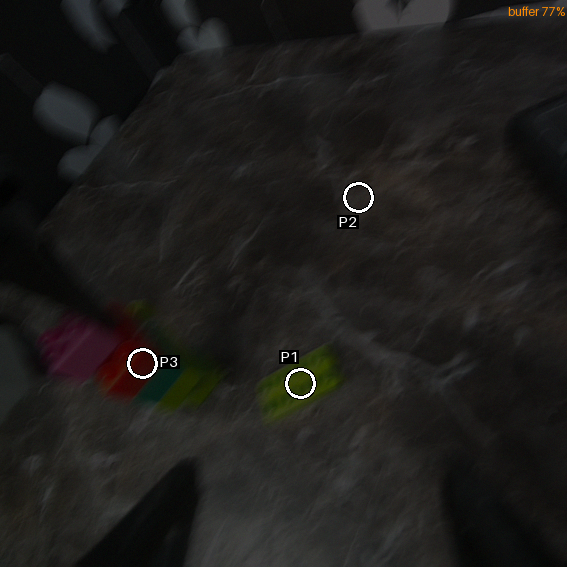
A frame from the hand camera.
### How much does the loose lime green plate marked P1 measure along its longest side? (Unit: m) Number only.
0.064

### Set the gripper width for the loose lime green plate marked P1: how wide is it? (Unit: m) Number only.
0.033

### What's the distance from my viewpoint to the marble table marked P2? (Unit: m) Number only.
0.318

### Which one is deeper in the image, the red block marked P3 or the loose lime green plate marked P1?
loose lime green plate

